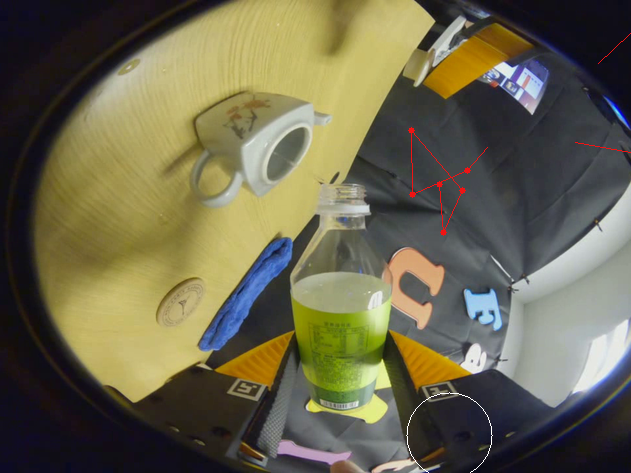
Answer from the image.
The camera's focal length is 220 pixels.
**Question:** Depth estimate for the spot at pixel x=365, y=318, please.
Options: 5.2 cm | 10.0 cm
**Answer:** 10.0 cm

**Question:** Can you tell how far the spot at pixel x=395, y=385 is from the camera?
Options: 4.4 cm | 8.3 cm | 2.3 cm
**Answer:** 8.3 cm

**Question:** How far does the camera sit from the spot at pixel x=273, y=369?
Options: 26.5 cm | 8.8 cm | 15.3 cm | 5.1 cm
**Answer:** 8.8 cm

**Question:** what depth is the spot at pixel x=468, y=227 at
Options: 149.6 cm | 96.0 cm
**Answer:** 96.0 cm

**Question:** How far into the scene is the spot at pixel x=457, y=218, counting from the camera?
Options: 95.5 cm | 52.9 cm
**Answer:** 95.5 cm

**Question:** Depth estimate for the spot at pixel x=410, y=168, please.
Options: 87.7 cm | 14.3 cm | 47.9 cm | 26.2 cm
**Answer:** 87.7 cm

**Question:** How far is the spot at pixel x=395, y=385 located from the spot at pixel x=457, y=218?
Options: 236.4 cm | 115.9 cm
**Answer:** 115.9 cm

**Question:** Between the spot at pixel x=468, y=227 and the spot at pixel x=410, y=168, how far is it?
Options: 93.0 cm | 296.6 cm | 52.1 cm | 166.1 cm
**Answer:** 52.1 cm

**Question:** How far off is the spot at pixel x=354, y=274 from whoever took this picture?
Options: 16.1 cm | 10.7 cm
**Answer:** 10.7 cm

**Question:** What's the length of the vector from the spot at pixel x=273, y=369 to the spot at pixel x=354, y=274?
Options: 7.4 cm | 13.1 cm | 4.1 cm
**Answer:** 7.4 cm

